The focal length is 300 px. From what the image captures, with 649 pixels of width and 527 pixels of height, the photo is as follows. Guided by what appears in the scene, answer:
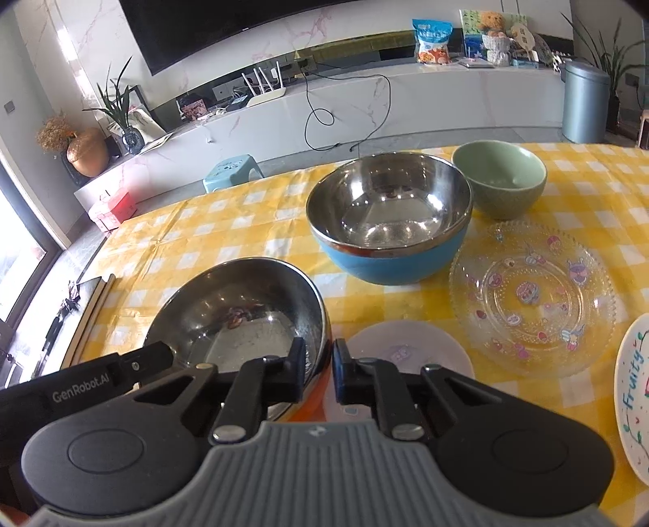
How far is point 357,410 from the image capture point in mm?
178

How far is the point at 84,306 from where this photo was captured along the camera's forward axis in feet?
1.05

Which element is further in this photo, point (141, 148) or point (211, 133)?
point (141, 148)

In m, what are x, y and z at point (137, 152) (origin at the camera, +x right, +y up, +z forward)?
(-1.093, 0.727, 1.483)

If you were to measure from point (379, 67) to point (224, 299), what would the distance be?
58.33 inches

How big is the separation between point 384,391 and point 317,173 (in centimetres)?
37.0

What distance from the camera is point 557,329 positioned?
168 millimetres

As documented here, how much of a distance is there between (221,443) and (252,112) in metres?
1.47

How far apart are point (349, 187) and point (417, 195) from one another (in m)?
0.06

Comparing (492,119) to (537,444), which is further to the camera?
(492,119)

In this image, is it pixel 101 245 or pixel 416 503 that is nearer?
pixel 416 503

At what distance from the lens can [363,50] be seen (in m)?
1.21

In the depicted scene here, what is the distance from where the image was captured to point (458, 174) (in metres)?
0.21

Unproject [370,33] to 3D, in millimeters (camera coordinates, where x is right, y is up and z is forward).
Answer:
(250, 1176, 1128)

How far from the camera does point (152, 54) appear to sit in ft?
3.66

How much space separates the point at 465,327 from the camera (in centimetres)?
19.6

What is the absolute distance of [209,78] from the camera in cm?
133.7

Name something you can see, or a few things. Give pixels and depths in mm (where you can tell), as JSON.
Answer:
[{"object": "small pale plate", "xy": [410, 349], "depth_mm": 196}, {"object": "green bowl", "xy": [501, 183]}, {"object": "clear glass plate", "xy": [531, 296]}, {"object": "white plate", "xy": [635, 389]}, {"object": "blue bowl", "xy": [390, 219], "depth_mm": 243}]
